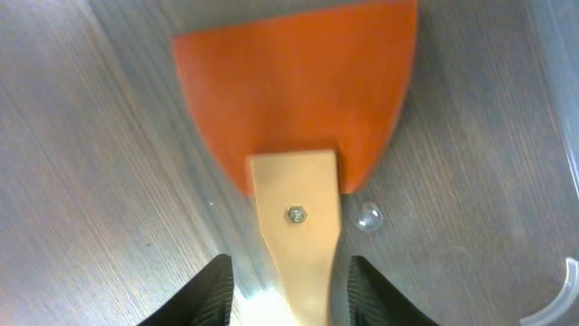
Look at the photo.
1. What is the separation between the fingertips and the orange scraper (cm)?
Roughly 7.0 centimeters
